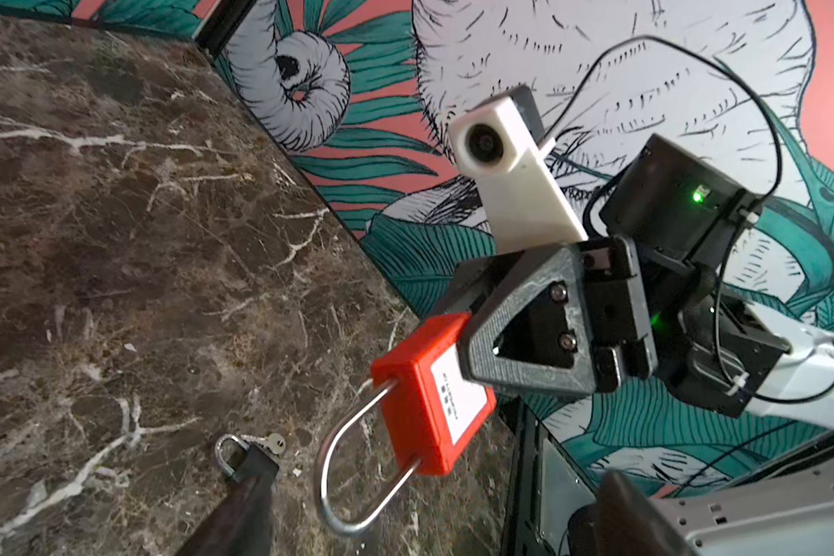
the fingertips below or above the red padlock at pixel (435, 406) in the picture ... below
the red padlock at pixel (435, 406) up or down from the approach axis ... down
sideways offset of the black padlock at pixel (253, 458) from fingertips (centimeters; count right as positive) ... -12.7
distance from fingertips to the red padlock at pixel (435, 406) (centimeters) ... 6.2
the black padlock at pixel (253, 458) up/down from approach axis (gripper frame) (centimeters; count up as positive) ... -21.3
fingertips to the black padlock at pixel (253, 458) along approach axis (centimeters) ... 18.1
